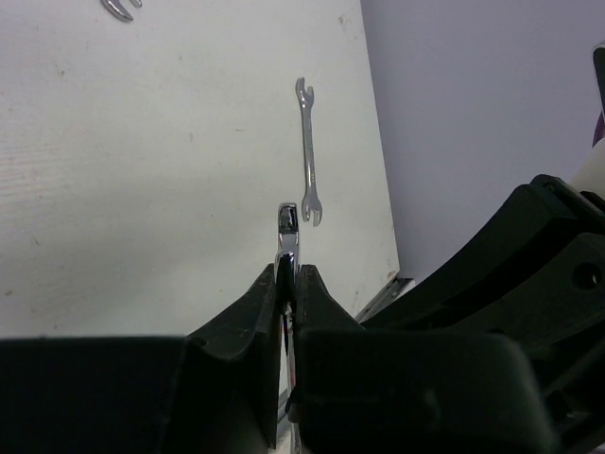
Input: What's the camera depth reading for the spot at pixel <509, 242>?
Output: About 0.124 m
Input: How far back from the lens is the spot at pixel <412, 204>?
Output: About 0.736 m
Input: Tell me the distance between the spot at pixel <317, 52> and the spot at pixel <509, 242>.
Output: About 0.455 m
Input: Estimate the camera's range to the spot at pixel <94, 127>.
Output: About 0.236 m
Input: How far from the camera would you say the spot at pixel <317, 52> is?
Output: About 0.501 m
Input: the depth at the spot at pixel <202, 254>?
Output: About 0.307 m
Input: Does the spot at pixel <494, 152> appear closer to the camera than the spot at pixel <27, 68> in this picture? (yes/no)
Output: No
